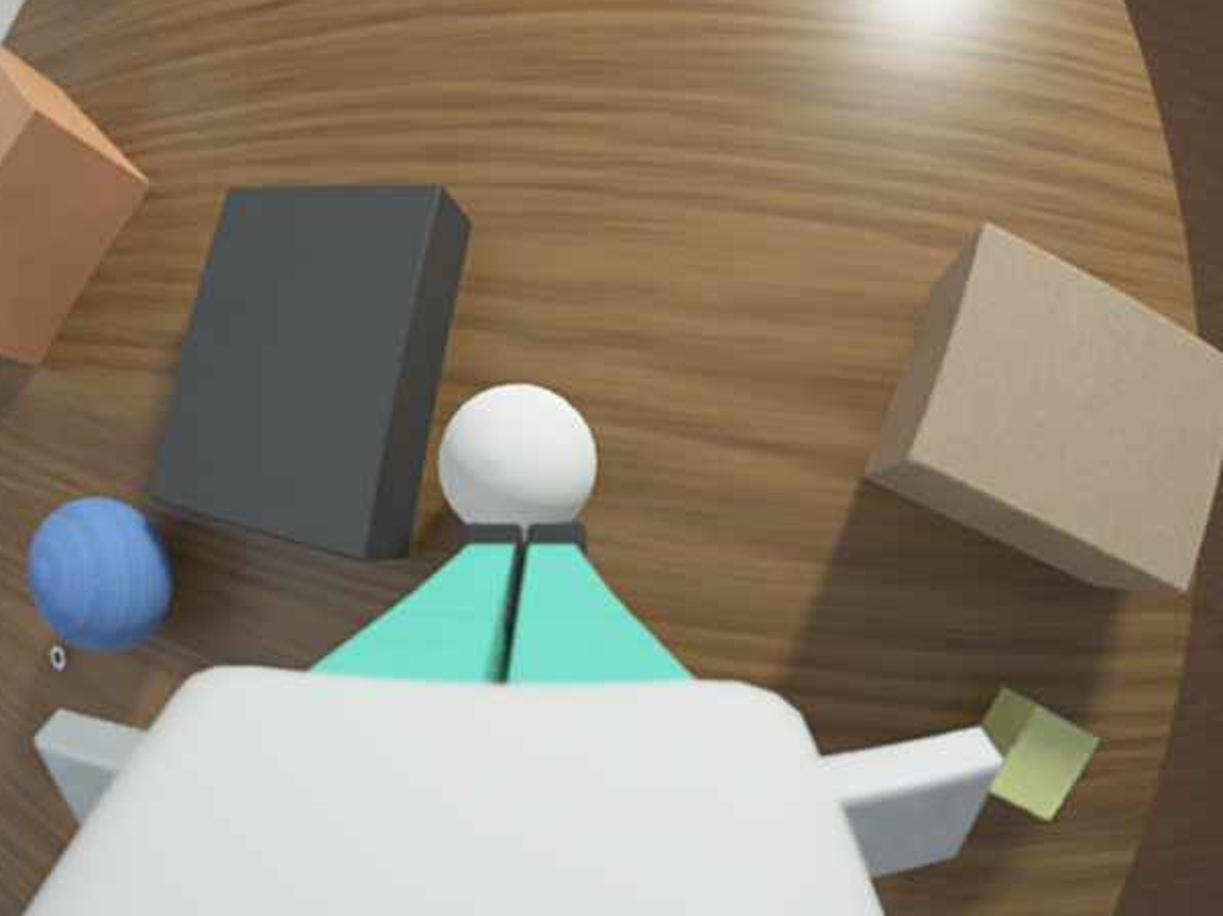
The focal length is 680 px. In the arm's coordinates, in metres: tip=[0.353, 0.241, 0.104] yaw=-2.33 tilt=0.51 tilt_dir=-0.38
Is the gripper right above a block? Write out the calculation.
Block: pixel (1034, 754)
Spot straight below the gripper: (612, 540)
Error right in the picture ≈ 0.119 m
Error up in the picture ≈ -0.067 m
Picture right, in the arm's axes = (cos(yaw), sin(yaw)) = (cos(-2.33), sin(-2.33)) = (-0.688, -0.725)
Picture up, in the arm's axes = (-sin(yaw), cos(yaw)) = (0.725, -0.688)
Move = error right * picture right + error up * picture up = 0.119 * (-0.688, -0.725) + (-0.067) * (0.725, -0.688) = (-0.130, -0.040) m
New position = tip + move = (0.353, 0.241) + (-0.130, -0.040) = (0.223, 0.201) m
Distance to move = sqrt((-0.130)^2 + (-0.040)^2) = 0.136 m
Lined up (within 0.02 m)? 0.136 >= 0.02, so no
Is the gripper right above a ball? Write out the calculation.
Ball: pixel (517, 459)
Spot straight below the gripper: (612, 540)
Error right in the picture ≈ -0.016 m
Error up in the picture ≈ 0.020 m
Picture right, in the arm's axes = (cos(yaw), sin(yaw)) = (cos(-2.33), sin(-2.33)) = (-0.688, -0.725)
Picture up, in the arm's axes = (-sin(yaw), cos(yaw)) = (0.725, -0.688)
Move = error right * picture right + error up * picture up = -0.016 * (-0.688, -0.725) + 0.020 * (0.725, -0.688) = (0.026, -0.002) m
New position = tip + move = (0.353, 0.241) + (0.026, -0.002) = (0.379, 0.239) m
Distance to move = sqrt(0.026^2 + (-0.002)^2) = 0.026 m
Lined up (within 0.02 m)? 0.026 >= 0.02, so no
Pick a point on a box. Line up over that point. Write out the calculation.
Box: pixel (316, 363)
Spot straight below the gripper: (612, 540)
Error right in the picture ≈ -0.084 m
Error up in the picture ≈ 0.052 m
Picture right, in the arm's axes = (cos(yaw), sin(yaw)) = (cos(-2.33), sin(-2.33)) = (-0.688, -0.725)
Picture up, in the arm's axes = (-sin(yaw), cos(yaw)) = (0.725, -0.688)
Move = error right * picture right + error up * picture up = -0.084 * (-0.688, -0.725) + 0.052 * (0.725, -0.688) = (0.095, 0.025) m
New position = tip + move = (0.353, 0.241) + (0.095, 0.025) = (0.448, 0.266) m
Distance to move = sqrt(0.095^2 + 0.025^2) = 0.098 m
Lined up to begin with (within 0.02 m)? 0.098 >= 0.02, so no
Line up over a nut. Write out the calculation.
Nut: pixel (62, 656)
Spot straight below the gripper: (612, 540)
Error right in the picture ≈ -0.239 m
Error up in the picture ≈ -0.064 m
Picture right, in the arm's axes = (cos(yaw), sin(yaw)) = (cos(-2.33), sin(-2.33)) = (-0.688, -0.725)
Picture up, in the arm's axes = (-sin(yaw), cos(yaw)) = (0.725, -0.688)
Move = error right * picture right + error up * picture up = -0.239 * (-0.688, -0.725) + (-0.064) * (0.725, -0.688) = (0.118, 0.217) m
New position = tip + move = (0.353, 0.241) + (0.118, 0.217) = (0.471, 0.458) m
Distance to move = sqrt(0.118^2 + 0.217^2) = 0.247 m
Lined up to begin with (within 0.02 m)? 0.247 >= 0.02, so no
